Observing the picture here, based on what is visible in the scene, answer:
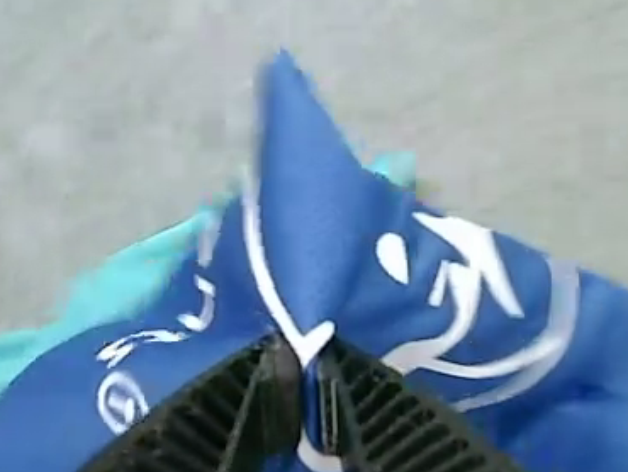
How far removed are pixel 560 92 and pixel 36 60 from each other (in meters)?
0.197

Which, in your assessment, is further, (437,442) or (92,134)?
(92,134)

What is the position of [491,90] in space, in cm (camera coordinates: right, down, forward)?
(6.8, -5.6, 29.5)

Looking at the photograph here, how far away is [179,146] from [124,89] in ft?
0.098

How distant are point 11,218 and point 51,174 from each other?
2.0 cm

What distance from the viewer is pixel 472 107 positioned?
0.292m

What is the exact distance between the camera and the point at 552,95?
0.972 ft

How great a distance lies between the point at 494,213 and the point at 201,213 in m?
0.106

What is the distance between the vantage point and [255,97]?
28.7 centimetres

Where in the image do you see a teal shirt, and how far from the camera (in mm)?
(143, 274), 238 mm

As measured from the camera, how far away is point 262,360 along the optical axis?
0.122 m

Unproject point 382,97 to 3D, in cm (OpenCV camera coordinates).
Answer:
(2.6, -5.2, 29.0)

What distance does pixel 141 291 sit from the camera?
23.5 cm

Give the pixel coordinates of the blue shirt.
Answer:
(498,337)

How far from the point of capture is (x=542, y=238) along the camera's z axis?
11.07 inches

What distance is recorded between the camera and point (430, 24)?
300 millimetres

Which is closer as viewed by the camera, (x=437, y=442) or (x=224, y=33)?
(x=437, y=442)

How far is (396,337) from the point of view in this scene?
147 millimetres
